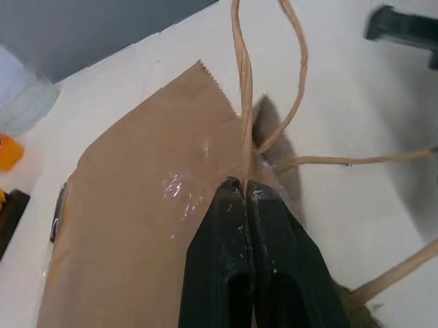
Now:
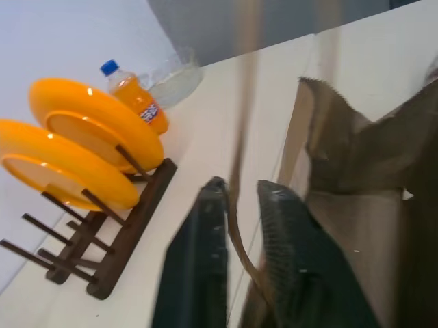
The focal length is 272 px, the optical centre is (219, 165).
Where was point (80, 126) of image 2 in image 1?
out of view
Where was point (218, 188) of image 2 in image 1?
on the gripper
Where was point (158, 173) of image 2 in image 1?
[5, 208]
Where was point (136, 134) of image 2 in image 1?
out of view
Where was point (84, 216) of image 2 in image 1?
out of view
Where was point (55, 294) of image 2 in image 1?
out of view
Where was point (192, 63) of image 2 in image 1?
[39, 79]
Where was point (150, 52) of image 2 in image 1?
out of view
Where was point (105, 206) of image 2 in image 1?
out of view
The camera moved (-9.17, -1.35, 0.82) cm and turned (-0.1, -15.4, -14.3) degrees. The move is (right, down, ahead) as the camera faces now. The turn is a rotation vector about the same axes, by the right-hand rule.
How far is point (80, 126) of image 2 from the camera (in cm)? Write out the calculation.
Match in image 1: out of view, so can't triangulate
Depth ~ 31.9 cm
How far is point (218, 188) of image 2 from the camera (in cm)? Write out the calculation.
Match in image 1: it moves with the camera, so can't triangulate
Depth ~ 8.7 cm
